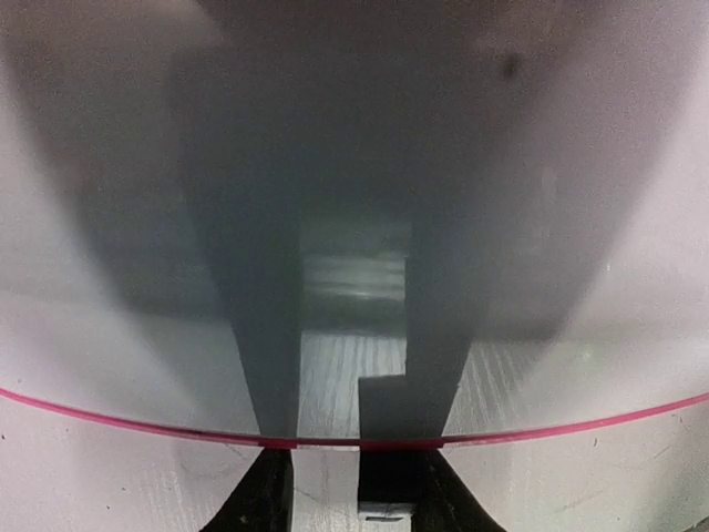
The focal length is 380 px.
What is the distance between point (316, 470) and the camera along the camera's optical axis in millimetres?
105

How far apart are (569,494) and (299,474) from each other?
9.9cm

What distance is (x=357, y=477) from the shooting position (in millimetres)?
105

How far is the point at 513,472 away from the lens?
10.6cm

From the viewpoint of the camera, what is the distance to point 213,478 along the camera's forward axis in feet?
0.342

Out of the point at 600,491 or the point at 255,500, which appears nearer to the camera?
the point at 255,500

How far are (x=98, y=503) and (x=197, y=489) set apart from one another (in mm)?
47

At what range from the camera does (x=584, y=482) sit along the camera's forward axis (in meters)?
0.107

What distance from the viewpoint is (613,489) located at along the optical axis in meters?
0.107

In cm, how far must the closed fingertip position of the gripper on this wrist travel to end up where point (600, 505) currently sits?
10.8

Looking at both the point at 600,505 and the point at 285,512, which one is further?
the point at 600,505

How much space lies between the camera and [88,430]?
104mm

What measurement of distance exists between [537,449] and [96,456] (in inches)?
5.99

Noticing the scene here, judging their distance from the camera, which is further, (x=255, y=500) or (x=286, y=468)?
(x=286, y=468)

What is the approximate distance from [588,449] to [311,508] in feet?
0.323

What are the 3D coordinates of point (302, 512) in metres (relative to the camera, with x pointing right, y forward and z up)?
(-0.014, 0.105, -0.079)

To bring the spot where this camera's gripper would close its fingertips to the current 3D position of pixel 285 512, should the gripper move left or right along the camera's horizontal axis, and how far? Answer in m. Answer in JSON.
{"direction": "left", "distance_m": 0.018}

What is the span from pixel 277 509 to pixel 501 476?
7.5 cm

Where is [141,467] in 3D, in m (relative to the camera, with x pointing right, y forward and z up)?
(-0.069, 0.104, -0.068)

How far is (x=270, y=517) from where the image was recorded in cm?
6.8

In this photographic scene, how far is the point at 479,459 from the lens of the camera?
0.106 m

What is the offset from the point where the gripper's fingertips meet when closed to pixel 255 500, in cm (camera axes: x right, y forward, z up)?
(-2.0, -2.9, 0.5)

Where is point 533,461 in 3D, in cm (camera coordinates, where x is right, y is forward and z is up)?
(6.3, 10.6, -6.6)

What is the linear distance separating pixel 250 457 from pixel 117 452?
0.161 feet
